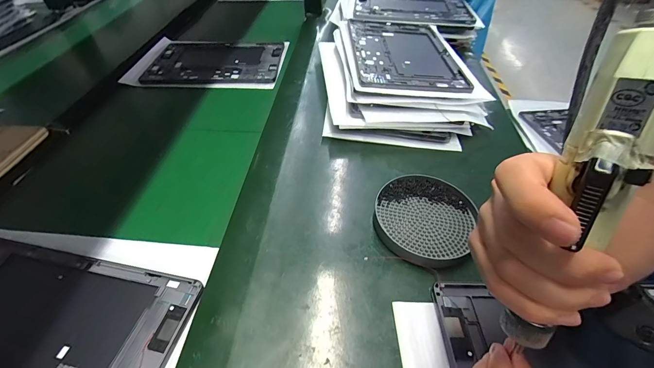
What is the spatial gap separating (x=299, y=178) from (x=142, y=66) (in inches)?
17.58

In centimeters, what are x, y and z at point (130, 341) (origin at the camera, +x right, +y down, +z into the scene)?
(-16.8, 13.4, 25.8)

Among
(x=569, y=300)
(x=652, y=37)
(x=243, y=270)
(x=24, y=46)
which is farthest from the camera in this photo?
(x=24, y=46)

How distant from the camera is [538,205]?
13.6 centimetres

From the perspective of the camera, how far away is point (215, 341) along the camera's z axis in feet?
0.83

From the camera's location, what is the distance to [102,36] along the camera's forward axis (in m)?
0.88

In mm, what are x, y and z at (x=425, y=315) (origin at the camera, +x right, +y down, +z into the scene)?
(92, 122, 280)

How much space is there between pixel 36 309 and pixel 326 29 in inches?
25.82

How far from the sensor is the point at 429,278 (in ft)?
0.99

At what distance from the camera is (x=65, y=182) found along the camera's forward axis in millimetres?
603

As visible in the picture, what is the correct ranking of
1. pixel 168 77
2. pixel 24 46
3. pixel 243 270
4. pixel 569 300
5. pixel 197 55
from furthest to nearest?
pixel 24 46 → pixel 197 55 → pixel 168 77 → pixel 243 270 → pixel 569 300

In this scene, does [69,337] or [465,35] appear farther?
[465,35]

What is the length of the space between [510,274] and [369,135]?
11.81 inches

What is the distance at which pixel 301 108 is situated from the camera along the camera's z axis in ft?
1.59

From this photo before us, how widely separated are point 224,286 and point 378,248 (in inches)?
6.24

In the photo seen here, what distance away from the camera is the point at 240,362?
0.797ft

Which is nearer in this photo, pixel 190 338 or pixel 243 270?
pixel 190 338

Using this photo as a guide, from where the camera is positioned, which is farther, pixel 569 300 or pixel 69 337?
pixel 69 337

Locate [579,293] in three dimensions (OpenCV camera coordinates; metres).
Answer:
(0.125, 0.055, 0.150)

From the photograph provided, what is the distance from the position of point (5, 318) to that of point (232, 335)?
21.2 centimetres

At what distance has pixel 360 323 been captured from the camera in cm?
27.0

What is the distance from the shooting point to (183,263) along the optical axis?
0.30m

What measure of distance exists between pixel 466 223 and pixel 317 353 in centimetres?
21.0
